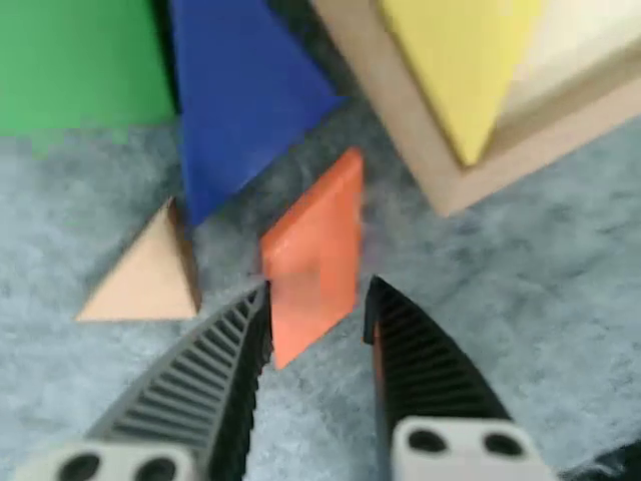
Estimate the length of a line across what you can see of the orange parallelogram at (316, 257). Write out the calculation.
Actual size ~ 2.8 cm
Opposite edges: (259, 256), (359, 259)
Apparent size = sqrt((359 - 259)**2 + (259 - 256)**2) = 100 px
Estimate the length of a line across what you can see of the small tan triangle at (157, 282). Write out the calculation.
Actual size ~ 2.4 cm
Opposite edges: (122, 254), (195, 313)
Apparent size = sqrt((195 - 122)**2 + (313 - 254)**2) = 94 px
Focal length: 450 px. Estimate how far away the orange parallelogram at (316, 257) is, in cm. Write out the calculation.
Depth = focal length * actual size / apparent size = 450 * 2.8 / 100 = 12.6 cm
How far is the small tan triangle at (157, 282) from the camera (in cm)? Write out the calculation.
Depth = focal length * actual size / apparent size = 450 * 2.4 / 94 = 11.5 cm
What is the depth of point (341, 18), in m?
0.087
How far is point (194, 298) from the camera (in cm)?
12.1
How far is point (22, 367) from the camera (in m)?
0.143
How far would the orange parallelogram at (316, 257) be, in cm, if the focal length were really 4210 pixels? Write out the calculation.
Depth = focal length * actual size / apparent size = 4210 * 2.8 / 100 = 117.9 cm
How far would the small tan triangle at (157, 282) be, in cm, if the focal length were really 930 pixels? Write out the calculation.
Depth = focal length * actual size / apparent size = 930 * 2.4 / 94 = 23.7 cm
